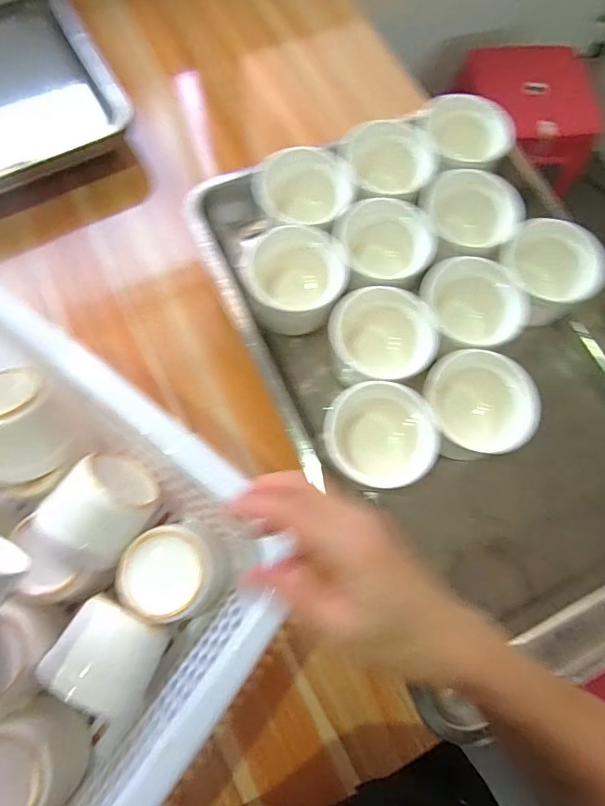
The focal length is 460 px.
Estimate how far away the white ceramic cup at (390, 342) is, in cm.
47.8
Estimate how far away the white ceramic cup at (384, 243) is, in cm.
50.7
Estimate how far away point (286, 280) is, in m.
0.455
